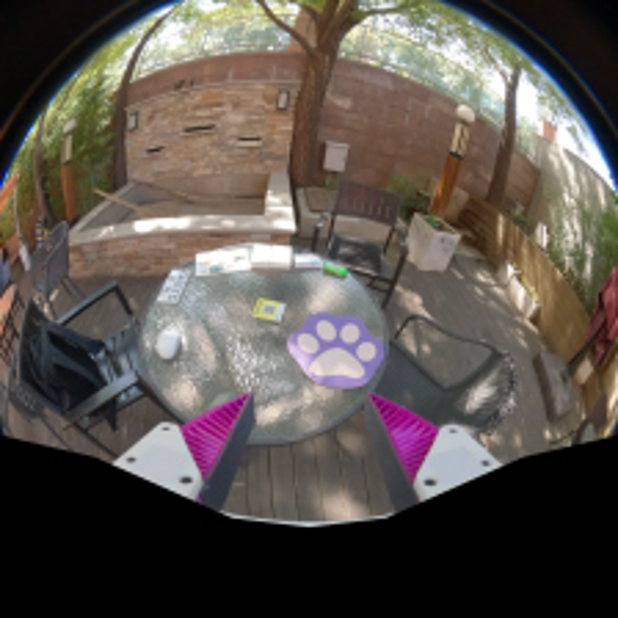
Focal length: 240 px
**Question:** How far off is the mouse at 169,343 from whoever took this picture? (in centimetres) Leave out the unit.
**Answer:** 56.3

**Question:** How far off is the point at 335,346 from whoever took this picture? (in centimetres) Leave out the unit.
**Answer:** 67.5

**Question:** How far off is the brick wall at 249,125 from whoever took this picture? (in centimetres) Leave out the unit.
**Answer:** 242.7

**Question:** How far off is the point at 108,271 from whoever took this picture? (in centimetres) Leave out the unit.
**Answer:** 169.7

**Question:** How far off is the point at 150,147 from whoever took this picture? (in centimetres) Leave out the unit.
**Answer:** 228.1

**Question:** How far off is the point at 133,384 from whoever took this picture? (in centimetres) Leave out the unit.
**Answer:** 56.6

